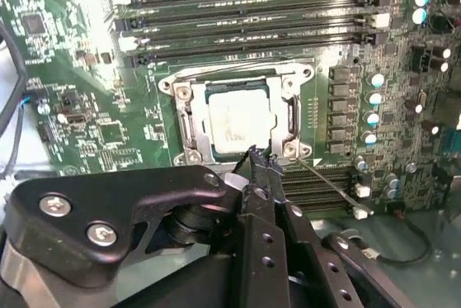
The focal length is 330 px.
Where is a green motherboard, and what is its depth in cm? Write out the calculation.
Pixel: (162, 79)
Edges: (32, 102), (436, 102)
Span in the image = 436 - 32 = 404 px
Physical span ≈ 27.9 cm
Depth = focal length * physical span / span in the image = 330 * 27.9 / 404 = 22.8 cm
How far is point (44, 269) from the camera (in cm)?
6.8
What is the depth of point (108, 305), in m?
0.068
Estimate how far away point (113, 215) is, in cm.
7.6
